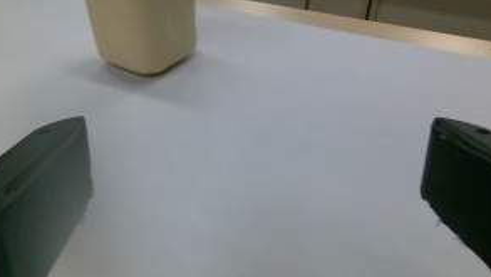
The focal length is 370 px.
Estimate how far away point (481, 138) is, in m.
0.074
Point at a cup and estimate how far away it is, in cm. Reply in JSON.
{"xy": [139, 5], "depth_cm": 30.5}
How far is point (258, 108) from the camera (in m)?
0.307
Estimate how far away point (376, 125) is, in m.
0.285
